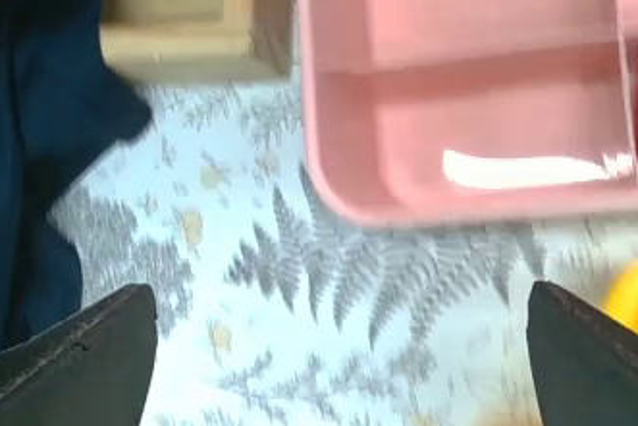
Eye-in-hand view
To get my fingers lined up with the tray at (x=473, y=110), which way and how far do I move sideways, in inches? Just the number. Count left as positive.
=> -2.3
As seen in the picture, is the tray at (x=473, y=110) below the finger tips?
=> no
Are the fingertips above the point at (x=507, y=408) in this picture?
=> yes
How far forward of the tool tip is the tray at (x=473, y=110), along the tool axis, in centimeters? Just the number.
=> 17.7
